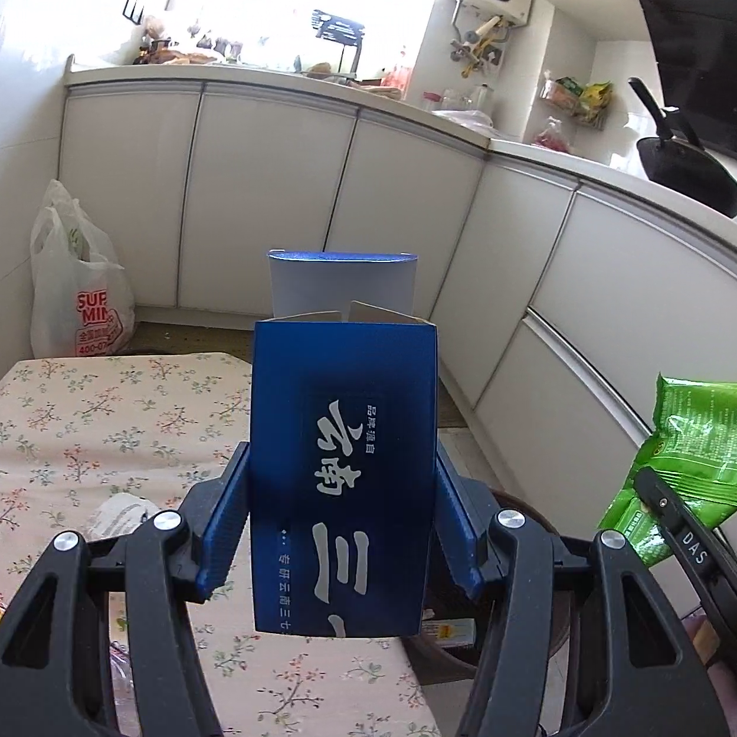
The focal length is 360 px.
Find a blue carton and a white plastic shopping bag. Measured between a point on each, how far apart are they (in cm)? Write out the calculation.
Blue carton: at (341, 471), depth ≈ 10.2 cm
White plastic shopping bag: at (82, 312), depth ≈ 72.2 cm
Offset in the image plane ≈ 64.8 cm
Depth offset = 72.2 - 10.2 = 62.0 cm
Straight-line distance = √(offset in the image plane² + depth offset²) = √(64.8² + 62.0²) = 89.7 cm
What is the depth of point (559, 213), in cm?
65.0
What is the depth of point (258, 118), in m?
0.742
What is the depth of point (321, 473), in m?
0.102
